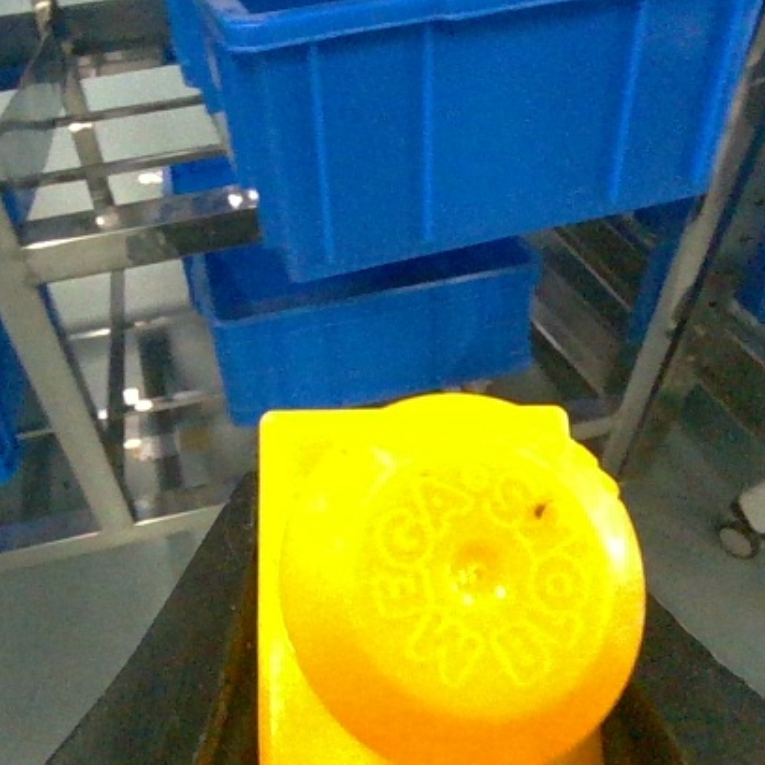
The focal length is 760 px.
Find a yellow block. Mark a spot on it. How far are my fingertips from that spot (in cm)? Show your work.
Where the fingertips would meet: at (382, 504), depth ≈ 10.0 cm
Yellow block: at (449, 586), depth ≈ 6.0 cm
Ahead = object depth − fingertip depth = 6.0 − 10.0 = -4.0 cm
Right of the fingertips ≈ 0.2 cm
Down from the fingertips ≈ -0.2 cm
Straight-line distance = √(ahead² + right² + down²) = √((-4.0)² + 0.2² + (-0.2)²) = 4.0 cm
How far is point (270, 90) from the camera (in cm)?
42.5
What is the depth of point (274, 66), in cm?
41.7
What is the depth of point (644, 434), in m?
1.11
